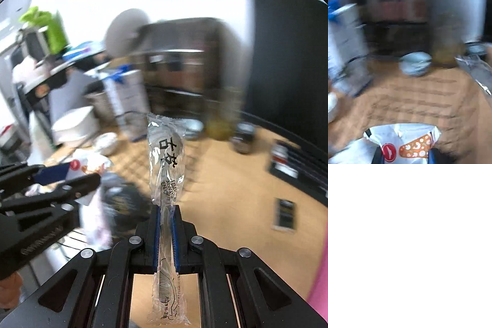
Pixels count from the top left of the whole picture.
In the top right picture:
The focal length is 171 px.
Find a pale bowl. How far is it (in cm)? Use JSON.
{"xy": [415, 62], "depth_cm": 39.8}
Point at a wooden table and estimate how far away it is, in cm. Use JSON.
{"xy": [435, 96], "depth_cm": 37.0}
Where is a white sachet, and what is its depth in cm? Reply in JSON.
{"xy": [407, 163], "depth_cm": 11.4}
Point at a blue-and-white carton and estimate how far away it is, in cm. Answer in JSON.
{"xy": [336, 44], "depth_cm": 27.5}
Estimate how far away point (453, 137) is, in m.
0.31
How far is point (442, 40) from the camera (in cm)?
35.7
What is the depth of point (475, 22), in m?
0.44
